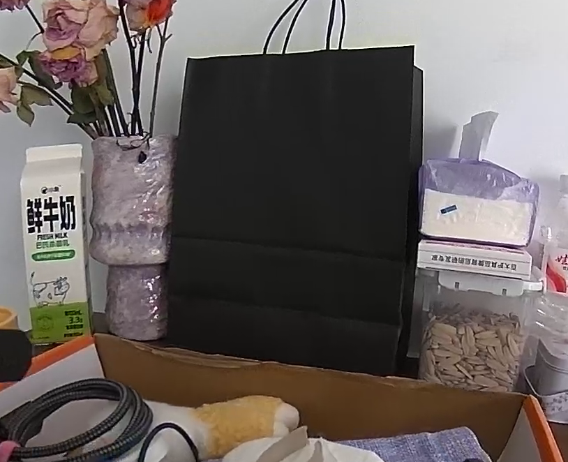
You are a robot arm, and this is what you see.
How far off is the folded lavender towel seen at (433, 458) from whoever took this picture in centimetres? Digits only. 21.9
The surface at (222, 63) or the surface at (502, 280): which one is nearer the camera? surface at (502, 280)
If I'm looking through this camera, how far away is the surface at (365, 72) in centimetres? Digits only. 47.6
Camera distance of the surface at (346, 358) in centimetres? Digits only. 49.6
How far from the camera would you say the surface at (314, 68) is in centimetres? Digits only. 50.4
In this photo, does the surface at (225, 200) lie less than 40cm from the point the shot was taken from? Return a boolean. false
